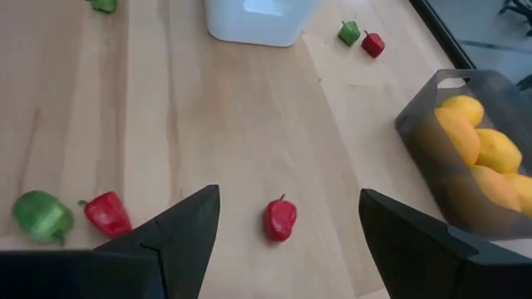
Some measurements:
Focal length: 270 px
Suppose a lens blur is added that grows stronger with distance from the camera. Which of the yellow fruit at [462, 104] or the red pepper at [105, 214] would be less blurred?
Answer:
The red pepper
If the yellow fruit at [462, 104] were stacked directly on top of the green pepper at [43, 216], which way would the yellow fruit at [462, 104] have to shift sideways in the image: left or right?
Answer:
Left
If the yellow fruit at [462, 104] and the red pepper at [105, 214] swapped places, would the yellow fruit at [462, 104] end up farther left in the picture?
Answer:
Yes
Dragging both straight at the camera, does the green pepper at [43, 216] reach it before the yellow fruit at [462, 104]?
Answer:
Yes
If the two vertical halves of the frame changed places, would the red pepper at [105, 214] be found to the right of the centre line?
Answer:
Yes
